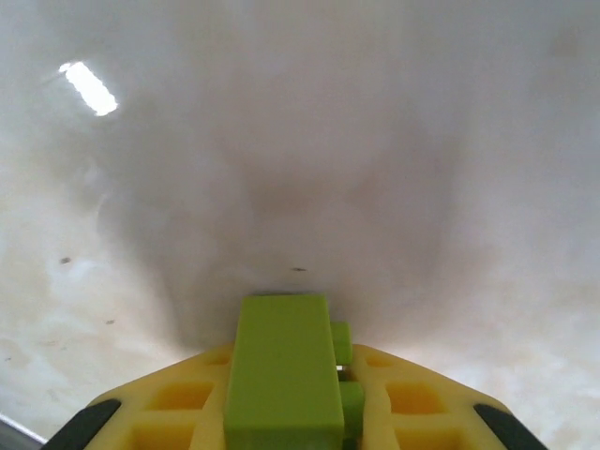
1. Please report the distance between the lens and the spot at pixel <80, 70>.
6.2 cm.
2. Could you tell me how far apart the spot at pixel <500, 192> and the spot at pixel <541, 389> really are?
7.5 cm.
3. Please report the distance between the lens and the spot at pixel <287, 103>.
6.7 cm.
4. Which of these two is further from the camera: the spot at pixel <191, 78>, the spot at pixel <541, 389>?
The spot at pixel <541, 389>.
